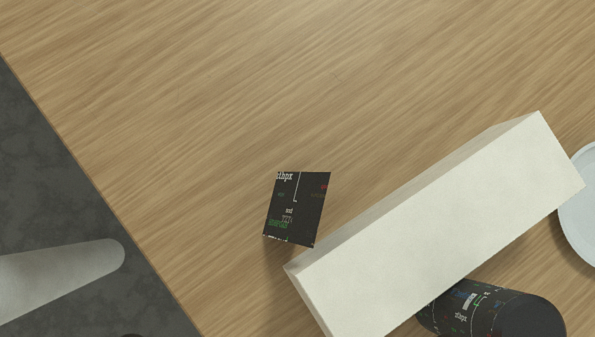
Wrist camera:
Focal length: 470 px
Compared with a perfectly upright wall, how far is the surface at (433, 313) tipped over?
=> around 0 deg
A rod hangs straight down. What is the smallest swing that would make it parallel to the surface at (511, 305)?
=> around 45 deg
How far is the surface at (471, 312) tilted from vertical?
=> around 0 deg
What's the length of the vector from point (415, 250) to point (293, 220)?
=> around 97 mm
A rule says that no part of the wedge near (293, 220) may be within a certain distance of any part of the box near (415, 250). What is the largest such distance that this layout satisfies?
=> around 9 mm
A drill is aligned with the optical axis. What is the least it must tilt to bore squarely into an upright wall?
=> around 79 deg
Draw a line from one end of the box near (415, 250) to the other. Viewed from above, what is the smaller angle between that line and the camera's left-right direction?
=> around 33 deg
